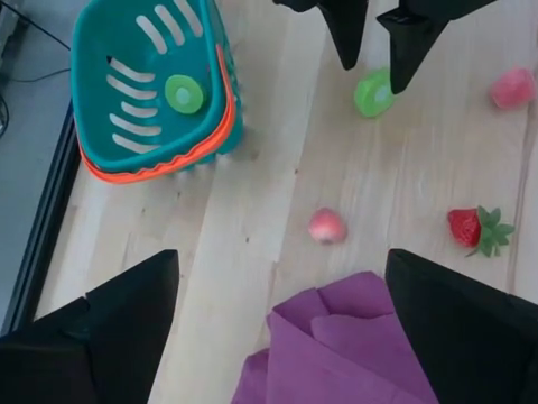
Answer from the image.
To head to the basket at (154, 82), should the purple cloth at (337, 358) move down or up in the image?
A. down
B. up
B
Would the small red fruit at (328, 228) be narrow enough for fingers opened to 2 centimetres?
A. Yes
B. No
B
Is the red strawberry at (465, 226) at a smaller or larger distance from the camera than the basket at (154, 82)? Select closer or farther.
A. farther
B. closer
B
